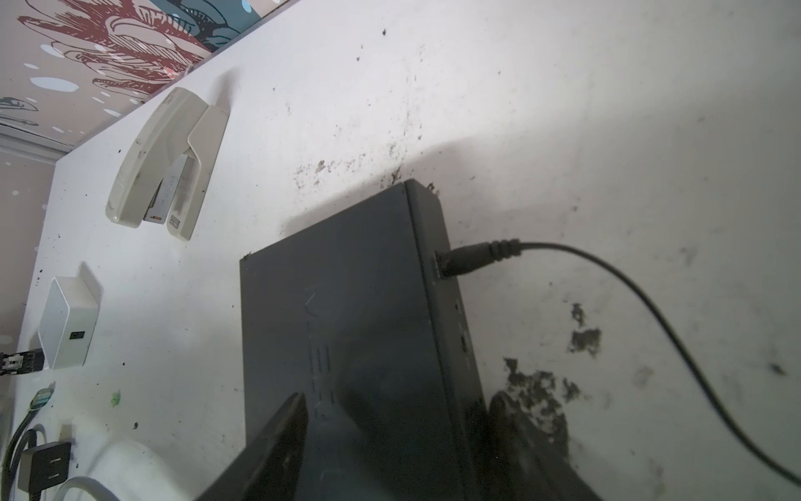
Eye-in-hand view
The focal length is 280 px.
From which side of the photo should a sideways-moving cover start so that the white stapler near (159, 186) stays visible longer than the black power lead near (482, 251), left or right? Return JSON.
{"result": "right"}

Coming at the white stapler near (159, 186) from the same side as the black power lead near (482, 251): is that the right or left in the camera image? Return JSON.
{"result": "right"}

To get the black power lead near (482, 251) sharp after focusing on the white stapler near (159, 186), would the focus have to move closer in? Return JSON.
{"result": "yes"}

